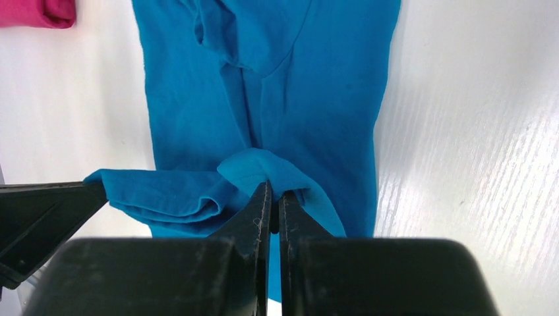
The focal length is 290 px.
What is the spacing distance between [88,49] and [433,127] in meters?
0.36

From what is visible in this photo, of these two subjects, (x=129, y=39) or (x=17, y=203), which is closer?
(x=17, y=203)

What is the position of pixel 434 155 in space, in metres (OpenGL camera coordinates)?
(0.100, 0.003, -0.185)

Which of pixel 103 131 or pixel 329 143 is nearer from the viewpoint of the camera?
pixel 329 143

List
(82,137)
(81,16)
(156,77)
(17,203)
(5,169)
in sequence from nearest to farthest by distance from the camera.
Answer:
(17,203)
(156,77)
(81,16)
(82,137)
(5,169)

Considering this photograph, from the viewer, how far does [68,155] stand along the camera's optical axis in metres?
0.39

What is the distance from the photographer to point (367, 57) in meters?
0.18

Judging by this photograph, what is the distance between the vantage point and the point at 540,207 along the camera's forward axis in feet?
0.55

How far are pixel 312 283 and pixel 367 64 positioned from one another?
177 mm

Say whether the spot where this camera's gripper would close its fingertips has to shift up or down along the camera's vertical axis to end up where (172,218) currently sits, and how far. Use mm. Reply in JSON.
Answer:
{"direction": "down", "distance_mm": 27}

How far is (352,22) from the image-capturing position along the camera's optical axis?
0.18 m

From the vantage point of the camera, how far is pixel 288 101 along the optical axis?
0.694ft

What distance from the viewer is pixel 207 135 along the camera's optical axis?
0.26m

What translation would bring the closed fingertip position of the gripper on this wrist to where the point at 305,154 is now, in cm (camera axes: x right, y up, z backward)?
(2.2, 2.0, -6.9)

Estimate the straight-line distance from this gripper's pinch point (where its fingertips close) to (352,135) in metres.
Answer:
0.08

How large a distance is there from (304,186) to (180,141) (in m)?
0.17

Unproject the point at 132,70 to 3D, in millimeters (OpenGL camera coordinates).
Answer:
(-153, 92, -292)

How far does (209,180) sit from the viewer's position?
0.22 metres

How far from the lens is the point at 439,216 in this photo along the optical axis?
193 mm

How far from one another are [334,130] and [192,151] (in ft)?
0.46

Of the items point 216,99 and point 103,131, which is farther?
point 103,131

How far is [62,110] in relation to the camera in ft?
1.21

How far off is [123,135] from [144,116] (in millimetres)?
46

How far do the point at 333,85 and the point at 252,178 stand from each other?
0.09 metres

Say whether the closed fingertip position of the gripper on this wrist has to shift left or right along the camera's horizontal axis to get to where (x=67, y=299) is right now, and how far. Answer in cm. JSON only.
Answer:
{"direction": "left", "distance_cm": 2.0}

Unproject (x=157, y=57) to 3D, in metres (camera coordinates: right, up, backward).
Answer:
(-0.116, 0.095, -0.265)

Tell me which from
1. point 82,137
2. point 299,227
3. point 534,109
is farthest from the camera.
point 82,137
